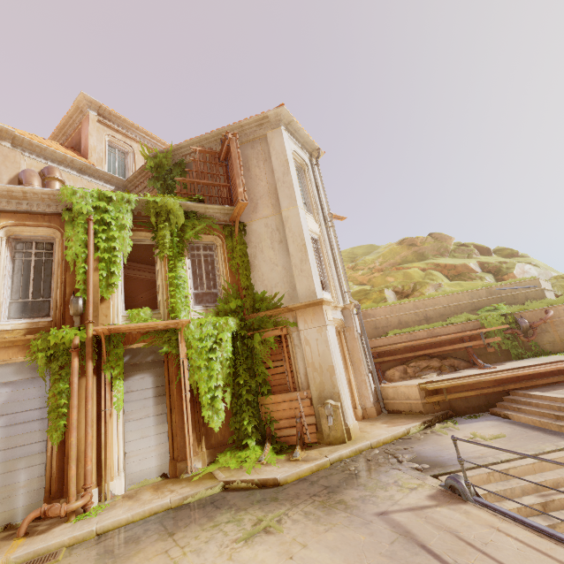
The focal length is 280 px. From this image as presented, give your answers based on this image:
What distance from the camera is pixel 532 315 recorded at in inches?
490

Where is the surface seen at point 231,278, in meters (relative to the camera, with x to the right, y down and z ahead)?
(-1.99, -0.17, 11.07)

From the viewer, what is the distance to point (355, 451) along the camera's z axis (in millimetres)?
7966

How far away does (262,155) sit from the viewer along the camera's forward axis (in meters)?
12.3

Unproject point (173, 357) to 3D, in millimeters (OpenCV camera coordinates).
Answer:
(-3546, 2465, 9259)

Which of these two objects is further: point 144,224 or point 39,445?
point 144,224

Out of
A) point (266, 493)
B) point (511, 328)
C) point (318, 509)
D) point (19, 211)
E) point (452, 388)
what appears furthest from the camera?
point (511, 328)

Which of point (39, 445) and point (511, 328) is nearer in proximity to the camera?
point (39, 445)

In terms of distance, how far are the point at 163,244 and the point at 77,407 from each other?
5.48 m

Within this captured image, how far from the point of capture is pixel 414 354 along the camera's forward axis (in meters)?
12.8

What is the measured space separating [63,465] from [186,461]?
3083mm

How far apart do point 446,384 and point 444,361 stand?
10.6ft

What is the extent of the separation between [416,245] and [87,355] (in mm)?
27365

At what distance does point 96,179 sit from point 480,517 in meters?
17.5

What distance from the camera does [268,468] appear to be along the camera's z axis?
7630 mm

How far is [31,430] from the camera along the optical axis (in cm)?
747

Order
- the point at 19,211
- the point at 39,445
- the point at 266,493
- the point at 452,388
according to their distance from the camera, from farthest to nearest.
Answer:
the point at 452,388 > the point at 19,211 > the point at 39,445 > the point at 266,493

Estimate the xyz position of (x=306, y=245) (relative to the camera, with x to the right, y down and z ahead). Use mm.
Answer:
(919, -1400, 10718)

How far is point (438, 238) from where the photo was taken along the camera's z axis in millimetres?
26874

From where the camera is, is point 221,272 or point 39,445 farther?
point 221,272

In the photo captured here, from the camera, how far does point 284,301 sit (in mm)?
10602

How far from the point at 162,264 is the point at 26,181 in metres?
5.81

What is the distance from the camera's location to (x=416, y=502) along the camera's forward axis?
5.16 metres
